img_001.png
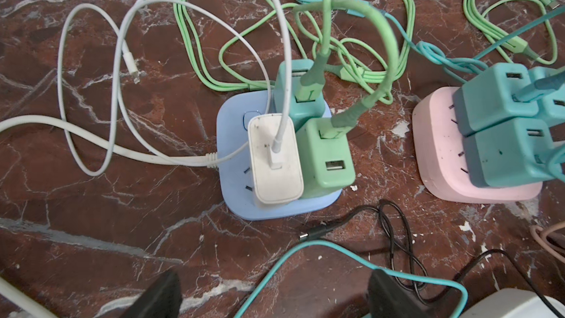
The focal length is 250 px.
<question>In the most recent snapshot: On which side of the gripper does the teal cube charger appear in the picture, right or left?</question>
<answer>right</answer>
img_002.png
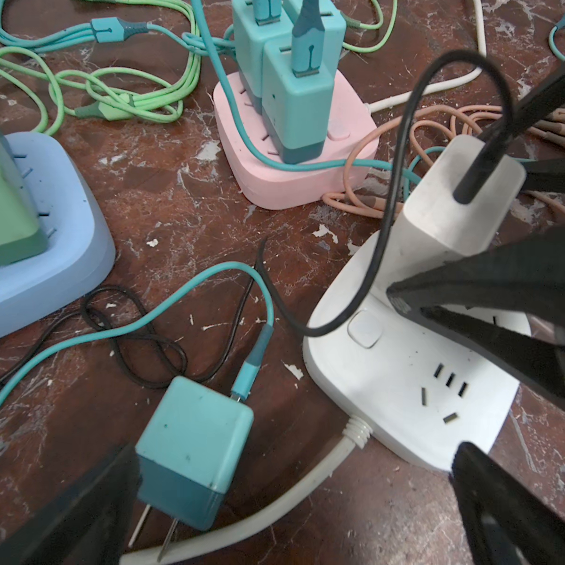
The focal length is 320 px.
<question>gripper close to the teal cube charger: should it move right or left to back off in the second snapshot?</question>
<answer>right</answer>
